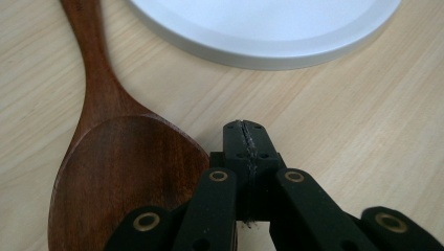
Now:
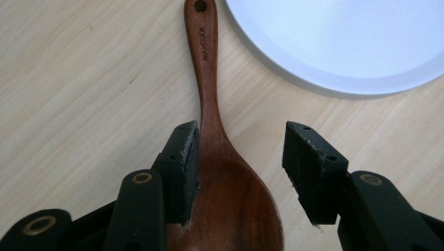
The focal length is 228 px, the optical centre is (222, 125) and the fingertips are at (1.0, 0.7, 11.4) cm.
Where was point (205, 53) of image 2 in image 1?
[80, 4]
